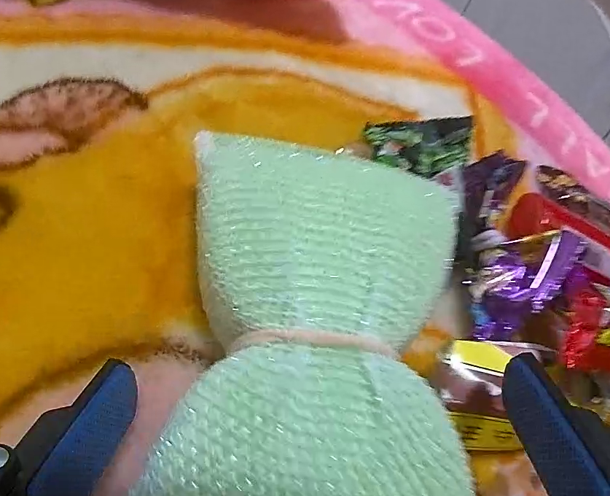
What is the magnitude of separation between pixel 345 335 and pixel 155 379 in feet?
0.184

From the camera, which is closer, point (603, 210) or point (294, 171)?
point (294, 171)

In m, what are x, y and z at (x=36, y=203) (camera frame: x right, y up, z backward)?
(-0.093, 0.015, -0.136)

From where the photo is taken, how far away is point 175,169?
0.162 m

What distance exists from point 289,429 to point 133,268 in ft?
0.250

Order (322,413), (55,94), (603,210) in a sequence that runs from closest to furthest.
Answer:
(322,413), (55,94), (603,210)

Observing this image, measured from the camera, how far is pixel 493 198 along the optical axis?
0.156 meters

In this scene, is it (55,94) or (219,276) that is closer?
(219,276)

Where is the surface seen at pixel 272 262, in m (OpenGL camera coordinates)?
(-0.008, -0.004, -0.113)

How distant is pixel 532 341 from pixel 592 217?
0.122 meters

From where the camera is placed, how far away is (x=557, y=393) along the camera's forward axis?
8.8 cm

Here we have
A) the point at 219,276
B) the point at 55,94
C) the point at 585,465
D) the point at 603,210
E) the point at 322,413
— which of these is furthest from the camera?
the point at 603,210

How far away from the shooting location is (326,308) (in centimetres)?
10.7

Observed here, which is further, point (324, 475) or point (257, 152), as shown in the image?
point (257, 152)

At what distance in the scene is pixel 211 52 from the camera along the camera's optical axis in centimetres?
21.0

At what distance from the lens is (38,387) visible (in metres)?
0.106

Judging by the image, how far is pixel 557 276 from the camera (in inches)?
5.84

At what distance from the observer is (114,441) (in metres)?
0.096

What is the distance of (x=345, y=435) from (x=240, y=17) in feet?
0.766

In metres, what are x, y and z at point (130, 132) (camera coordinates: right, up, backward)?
(-0.070, 0.046, -0.166)

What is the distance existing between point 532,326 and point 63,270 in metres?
0.159

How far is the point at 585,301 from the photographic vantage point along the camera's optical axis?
0.123 meters

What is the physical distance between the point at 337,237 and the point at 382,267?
1.4 centimetres
